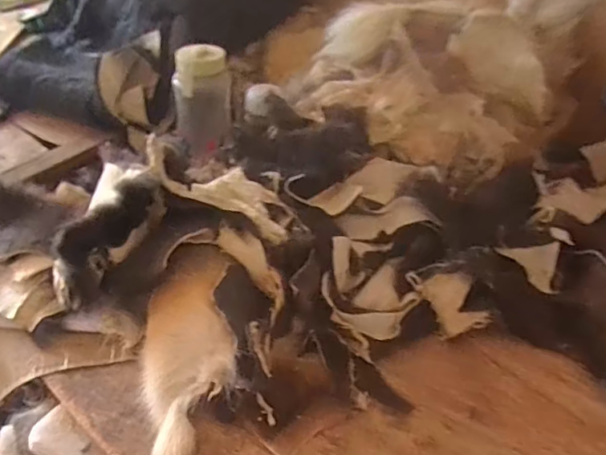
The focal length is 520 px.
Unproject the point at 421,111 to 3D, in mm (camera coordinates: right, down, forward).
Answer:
(148, -145, 704)

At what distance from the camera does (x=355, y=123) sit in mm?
665

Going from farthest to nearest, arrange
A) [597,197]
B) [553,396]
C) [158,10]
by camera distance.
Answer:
[158,10], [597,197], [553,396]

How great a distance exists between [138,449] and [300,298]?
8.33 inches

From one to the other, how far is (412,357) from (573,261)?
8.94 inches

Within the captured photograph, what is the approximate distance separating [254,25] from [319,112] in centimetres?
40.0

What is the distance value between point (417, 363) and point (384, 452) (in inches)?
4.64

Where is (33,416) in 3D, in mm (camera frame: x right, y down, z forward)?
(-273, 192, 480)

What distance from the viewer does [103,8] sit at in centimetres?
98.6

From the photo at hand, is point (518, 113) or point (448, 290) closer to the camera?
point (448, 290)

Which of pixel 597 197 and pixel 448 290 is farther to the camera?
pixel 597 197

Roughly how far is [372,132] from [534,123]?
244 mm

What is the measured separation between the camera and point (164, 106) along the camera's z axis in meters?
0.851

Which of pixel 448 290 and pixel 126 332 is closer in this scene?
pixel 126 332

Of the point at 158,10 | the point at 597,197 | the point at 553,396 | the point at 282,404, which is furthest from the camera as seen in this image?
the point at 158,10

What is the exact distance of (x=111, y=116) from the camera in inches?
31.99

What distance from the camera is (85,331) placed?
53.5 cm

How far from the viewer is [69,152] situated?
0.793 meters

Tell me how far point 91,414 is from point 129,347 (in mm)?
78

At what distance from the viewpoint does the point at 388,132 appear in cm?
69.7

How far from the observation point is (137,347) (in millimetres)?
517

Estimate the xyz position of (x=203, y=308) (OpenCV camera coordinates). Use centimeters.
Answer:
(-9.7, 7.9, 49.0)

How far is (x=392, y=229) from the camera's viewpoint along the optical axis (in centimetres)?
63.2
